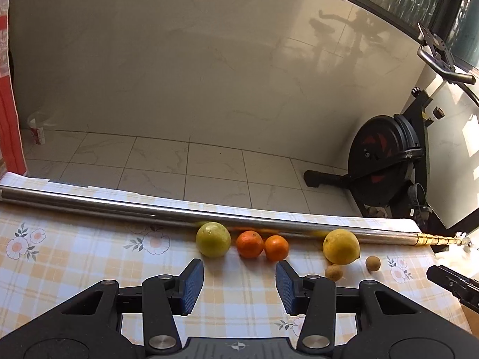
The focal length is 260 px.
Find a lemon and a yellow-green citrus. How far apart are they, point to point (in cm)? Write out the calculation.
Lemon: at (341, 247), depth ≈ 34.9 cm
Yellow-green citrus: at (213, 239), depth ≈ 31.9 cm
Difference in the image plane ≈ 18.0 cm
Depth difference = 34.9 − 31.9 = 3.0 cm
Straight-line distance = √(difference in the image plane² + depth difference²) = √(18.0² + 3.0²) = 18.2 cm
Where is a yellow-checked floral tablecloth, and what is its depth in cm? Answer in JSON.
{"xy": [69, 281], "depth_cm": 25.2}
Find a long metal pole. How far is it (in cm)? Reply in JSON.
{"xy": [187, 213], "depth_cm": 34.6}
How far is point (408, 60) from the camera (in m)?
1.008
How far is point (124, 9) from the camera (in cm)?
80.5
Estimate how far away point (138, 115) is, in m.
1.181
